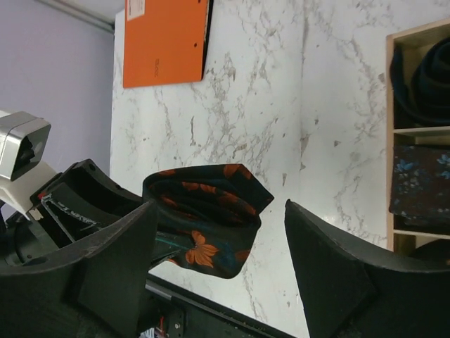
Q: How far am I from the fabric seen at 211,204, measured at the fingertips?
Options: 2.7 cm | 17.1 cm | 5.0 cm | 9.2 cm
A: 9.2 cm
